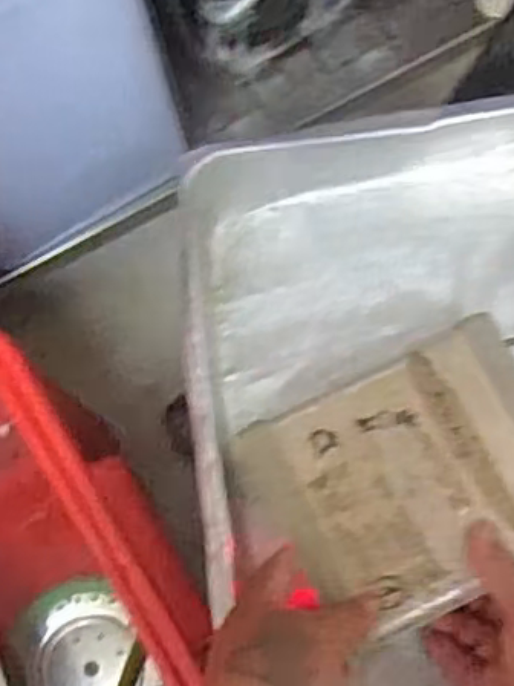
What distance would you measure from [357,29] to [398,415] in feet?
1.883

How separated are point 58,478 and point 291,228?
0.253m

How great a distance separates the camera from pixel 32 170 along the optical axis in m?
0.844

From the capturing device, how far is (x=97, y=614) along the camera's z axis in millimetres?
915

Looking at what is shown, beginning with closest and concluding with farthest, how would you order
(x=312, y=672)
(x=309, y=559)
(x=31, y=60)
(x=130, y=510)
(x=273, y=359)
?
(x=312, y=672) < (x=309, y=559) < (x=273, y=359) < (x=130, y=510) < (x=31, y=60)

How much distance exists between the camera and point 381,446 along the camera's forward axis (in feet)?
1.719

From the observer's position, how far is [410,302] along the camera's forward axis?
621 millimetres

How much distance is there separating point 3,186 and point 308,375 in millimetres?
389

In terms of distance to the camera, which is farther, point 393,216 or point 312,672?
point 393,216

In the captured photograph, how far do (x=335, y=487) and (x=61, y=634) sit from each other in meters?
0.499

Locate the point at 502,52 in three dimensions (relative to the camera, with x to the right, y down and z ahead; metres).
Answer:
(0.275, -0.321, 1.010)

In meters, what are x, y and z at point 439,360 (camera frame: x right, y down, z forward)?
(0.111, 0.011, 0.536)

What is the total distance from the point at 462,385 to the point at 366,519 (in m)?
0.100

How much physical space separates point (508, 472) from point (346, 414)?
0.331 feet

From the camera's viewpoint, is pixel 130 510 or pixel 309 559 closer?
pixel 309 559

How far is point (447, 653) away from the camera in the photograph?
0.542 metres

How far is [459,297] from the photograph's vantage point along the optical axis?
2.021 feet

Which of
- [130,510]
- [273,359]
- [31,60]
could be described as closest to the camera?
[273,359]

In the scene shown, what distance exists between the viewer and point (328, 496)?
0.517 m

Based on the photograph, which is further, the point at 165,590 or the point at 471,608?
the point at 165,590

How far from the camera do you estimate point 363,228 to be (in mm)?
644

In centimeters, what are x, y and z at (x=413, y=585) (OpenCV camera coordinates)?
(9.0, 13.9, 49.8)

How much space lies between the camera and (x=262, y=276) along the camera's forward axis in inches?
24.92
